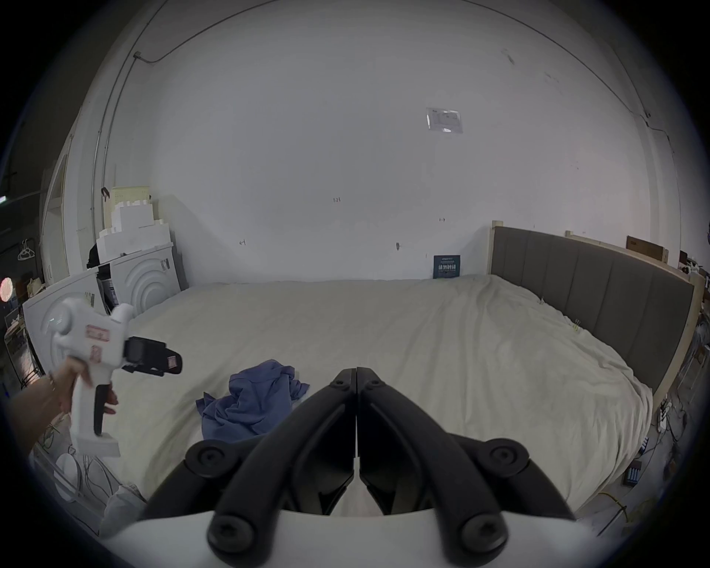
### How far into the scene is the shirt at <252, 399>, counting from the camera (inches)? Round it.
12

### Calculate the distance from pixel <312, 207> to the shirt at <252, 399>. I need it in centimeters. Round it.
107

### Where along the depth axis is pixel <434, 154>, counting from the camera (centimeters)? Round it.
102

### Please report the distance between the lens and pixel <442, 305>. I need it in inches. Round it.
29

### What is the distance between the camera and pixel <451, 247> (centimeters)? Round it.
118

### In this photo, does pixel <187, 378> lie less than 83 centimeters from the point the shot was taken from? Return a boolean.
true

